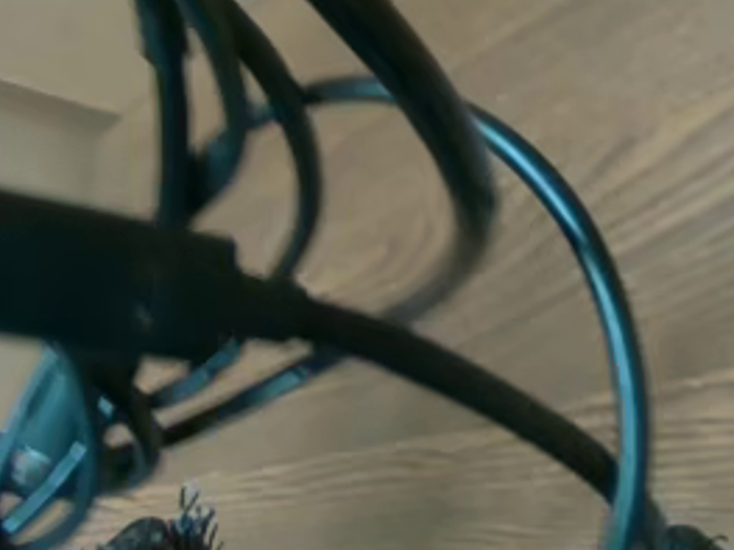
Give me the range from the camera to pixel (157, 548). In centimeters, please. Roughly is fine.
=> 8 centimeters.
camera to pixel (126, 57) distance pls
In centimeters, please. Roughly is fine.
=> 83 centimeters.
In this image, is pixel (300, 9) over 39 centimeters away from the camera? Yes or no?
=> Yes.
